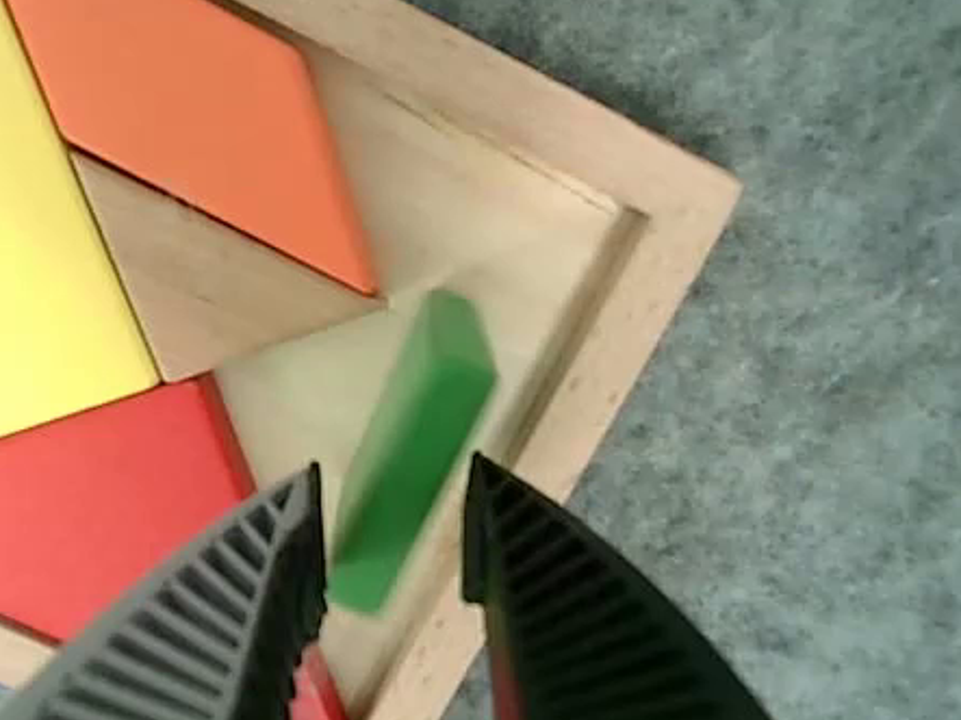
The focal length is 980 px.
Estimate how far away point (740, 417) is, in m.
0.156
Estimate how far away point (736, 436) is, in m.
0.157
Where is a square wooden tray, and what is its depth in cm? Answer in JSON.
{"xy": [673, 207], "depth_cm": 14.0}
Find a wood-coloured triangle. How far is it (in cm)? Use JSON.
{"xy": [202, 285], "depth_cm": 14.2}
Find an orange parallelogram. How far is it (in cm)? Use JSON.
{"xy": [172, 85], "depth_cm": 13.4}
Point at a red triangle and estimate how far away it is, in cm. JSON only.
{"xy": [40, 510], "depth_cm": 15.8}
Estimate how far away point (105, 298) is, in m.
0.143
